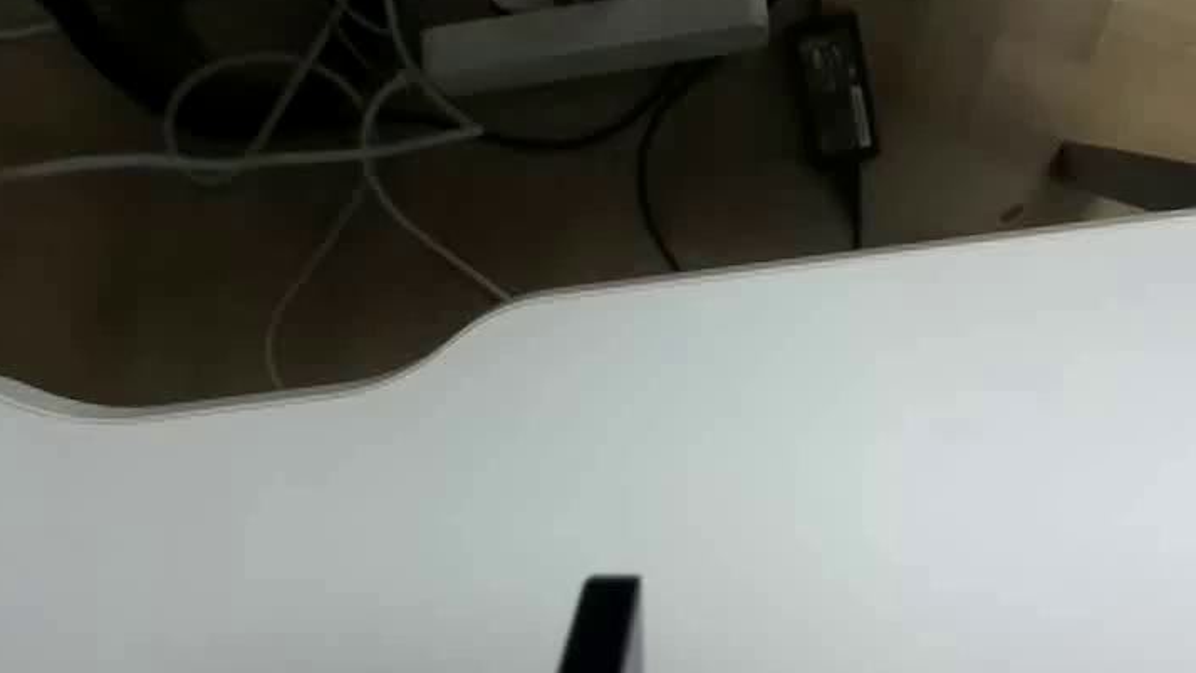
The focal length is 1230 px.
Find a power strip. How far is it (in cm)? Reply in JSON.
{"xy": [596, 37], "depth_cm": 127.1}
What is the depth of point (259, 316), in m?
1.44
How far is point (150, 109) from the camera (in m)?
1.36
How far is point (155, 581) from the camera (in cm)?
55.9
